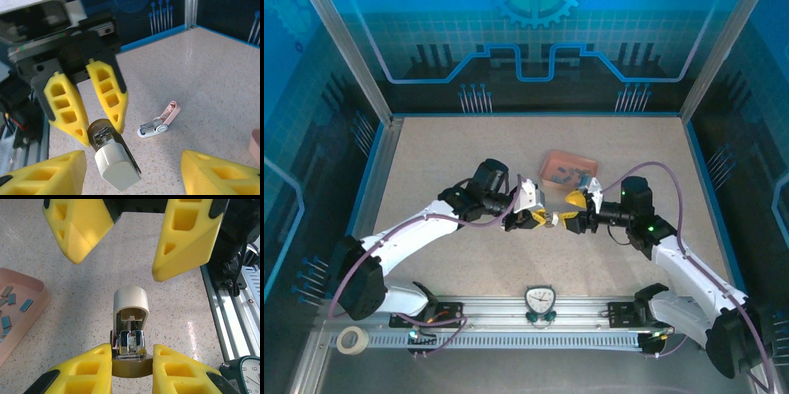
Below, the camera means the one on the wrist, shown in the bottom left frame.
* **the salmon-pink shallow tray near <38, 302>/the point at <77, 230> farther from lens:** the salmon-pink shallow tray near <38, 302>
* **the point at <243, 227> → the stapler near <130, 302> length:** 0.300 meters
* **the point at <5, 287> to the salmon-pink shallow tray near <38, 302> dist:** 0.124 meters
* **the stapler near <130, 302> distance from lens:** 0.089 meters
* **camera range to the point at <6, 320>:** 0.302 meters
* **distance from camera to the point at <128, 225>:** 0.469 meters
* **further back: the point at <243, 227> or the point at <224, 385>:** the point at <243, 227>
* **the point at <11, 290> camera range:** 0.343 meters
